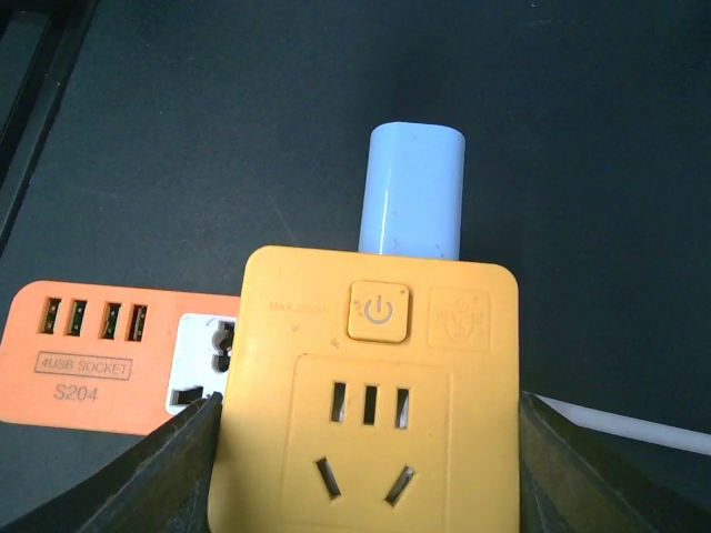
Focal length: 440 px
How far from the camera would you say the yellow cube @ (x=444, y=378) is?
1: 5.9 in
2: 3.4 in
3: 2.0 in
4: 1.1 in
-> 2
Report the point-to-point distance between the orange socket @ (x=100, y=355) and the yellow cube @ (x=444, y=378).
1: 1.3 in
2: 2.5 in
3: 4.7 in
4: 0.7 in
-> 3
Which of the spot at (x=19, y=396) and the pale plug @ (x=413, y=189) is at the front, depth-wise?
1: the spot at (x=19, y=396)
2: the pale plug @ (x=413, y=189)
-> 2
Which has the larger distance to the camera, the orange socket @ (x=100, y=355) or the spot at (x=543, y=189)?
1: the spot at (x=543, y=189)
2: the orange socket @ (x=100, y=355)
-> 1
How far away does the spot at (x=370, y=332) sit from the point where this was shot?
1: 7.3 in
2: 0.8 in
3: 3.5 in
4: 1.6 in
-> 3
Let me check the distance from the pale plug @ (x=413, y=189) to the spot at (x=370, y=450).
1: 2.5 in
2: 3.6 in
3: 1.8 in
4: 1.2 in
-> 1
